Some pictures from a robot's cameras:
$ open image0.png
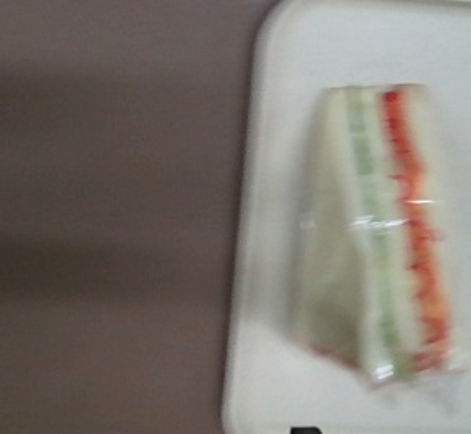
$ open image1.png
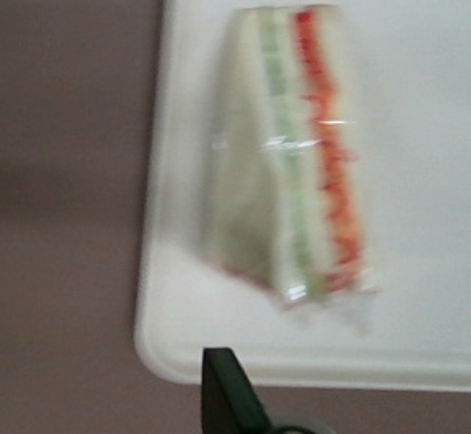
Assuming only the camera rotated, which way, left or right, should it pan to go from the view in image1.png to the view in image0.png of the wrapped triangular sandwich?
left
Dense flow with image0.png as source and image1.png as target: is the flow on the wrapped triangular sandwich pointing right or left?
left
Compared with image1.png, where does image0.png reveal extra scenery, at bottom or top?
top
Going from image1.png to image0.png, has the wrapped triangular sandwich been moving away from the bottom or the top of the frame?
the top
